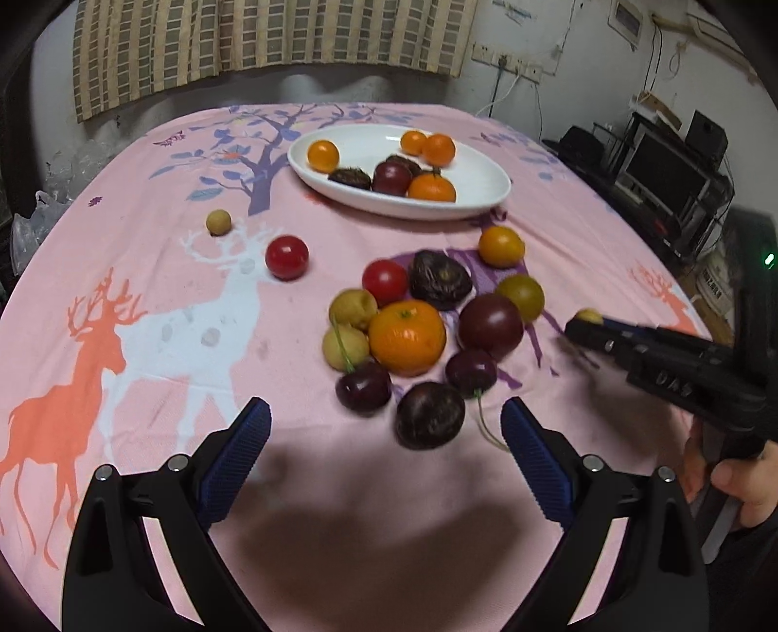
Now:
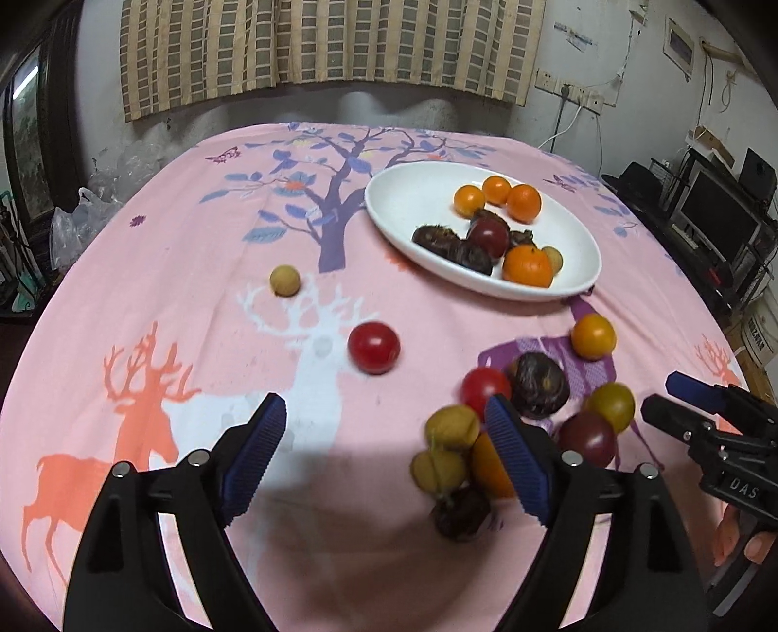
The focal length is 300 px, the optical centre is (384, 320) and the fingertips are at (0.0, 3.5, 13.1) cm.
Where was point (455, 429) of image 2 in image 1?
[352, 304]
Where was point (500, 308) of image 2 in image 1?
[406, 228]
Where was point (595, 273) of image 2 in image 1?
[502, 194]
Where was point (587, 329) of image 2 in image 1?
[492, 237]
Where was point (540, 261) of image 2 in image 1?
[443, 185]
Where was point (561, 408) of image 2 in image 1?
[464, 297]
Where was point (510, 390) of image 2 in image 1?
[409, 281]
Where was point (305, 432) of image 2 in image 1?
[228, 329]
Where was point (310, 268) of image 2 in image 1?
[241, 213]
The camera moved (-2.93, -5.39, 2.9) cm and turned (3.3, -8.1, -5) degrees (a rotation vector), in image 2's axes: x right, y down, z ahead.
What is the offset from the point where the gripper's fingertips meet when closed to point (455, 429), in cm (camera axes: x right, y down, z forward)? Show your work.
In image 1: (352, 304)
Lens distortion: small
Without the rotation = (352, 304) rotated by (-3.3, 8.1, 5) degrees = (395, 320)
Parallax in y = 320 - 429 = -109 px
Pixels from centre = 320 - 320 = 0 px
Depth = (focal length · move down - pixels from centre · move ahead) / parallax = (300 · (-5.39) - 0 · 2.9) / (-109) = (-1617 - 0) / (-109) = -1617 / (-109) = 14.8 cm
Right of the camera ≈ 3.8 cm
Down from the camera ≈ 5.8 cm
Offset = (right, down, depth) - fingertips = (3.8, 5.8, 14.8) - (0.0, 3.5, 13.1) = (3.8, 2.3, 1.7) cm
Between the fingers? no
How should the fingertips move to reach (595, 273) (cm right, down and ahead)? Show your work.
In image 1: (502, 194)
Lens distortion: too large to triangulate
Depth ≈ 22.3 cm
Right of the camera ≈ 19.3 cm
Down from the camera ≈ -4.3 cm
Offset = (right, down, depth) - fingertips = (19.3, -4.3, 22.3) - (0.0, 3.5, 13.1) = (19.3, -7.8, 9.2) cm
Between the fingers? no
